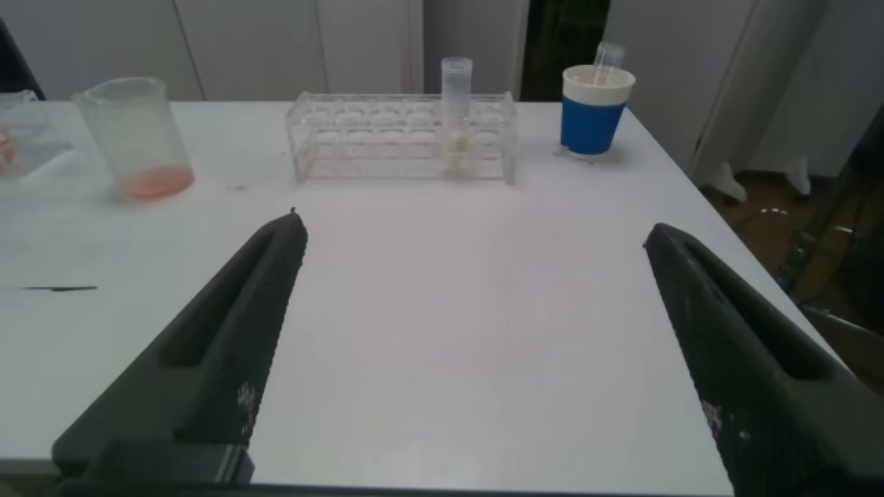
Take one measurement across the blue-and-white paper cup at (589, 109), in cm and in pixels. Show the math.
Physical span ≈ 6.4 cm
Edges: (563, 109), (622, 111)
Apparent span = √((622 - 563)² + (111 - 109)²) = 59 px
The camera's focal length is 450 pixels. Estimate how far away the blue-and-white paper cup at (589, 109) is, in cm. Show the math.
Distance = focal length × physical span / apparent span = 450 × 6.4 / 59 = 48.8 cm
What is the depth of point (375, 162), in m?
0.488
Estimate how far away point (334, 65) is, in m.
1.317
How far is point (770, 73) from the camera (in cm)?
151.9
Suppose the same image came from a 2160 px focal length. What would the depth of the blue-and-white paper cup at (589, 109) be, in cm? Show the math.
Distance = focal length × physical span / apparent span = 2160 × 6.4 / 59 = 234.3 cm
